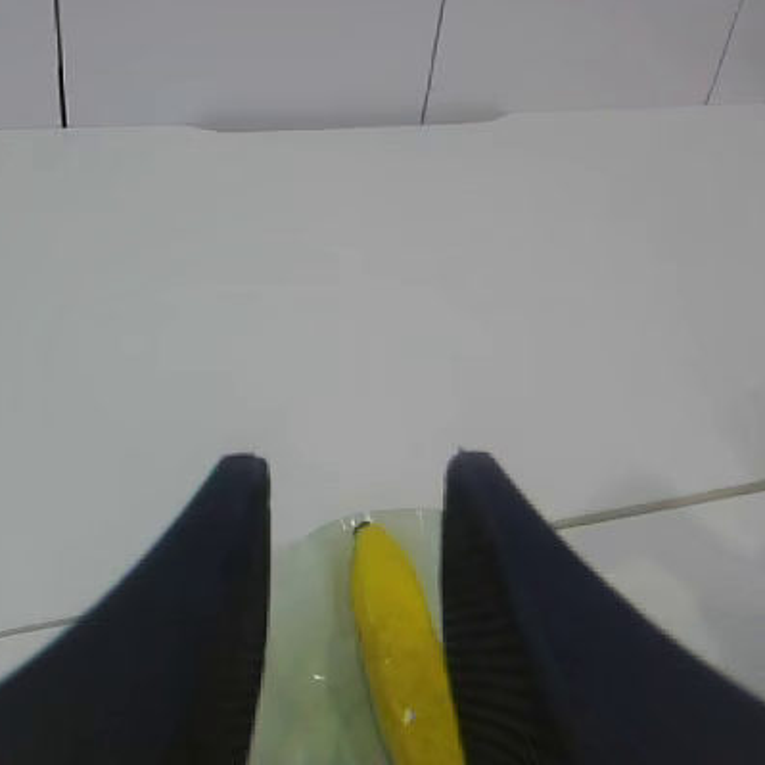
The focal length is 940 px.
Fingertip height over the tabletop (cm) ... 33.9
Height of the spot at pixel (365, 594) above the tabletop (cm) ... 4.8
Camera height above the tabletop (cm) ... 43.0
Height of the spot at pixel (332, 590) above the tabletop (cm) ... 3.9
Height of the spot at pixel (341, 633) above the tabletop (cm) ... 2.5
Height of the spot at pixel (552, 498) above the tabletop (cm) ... 0.0
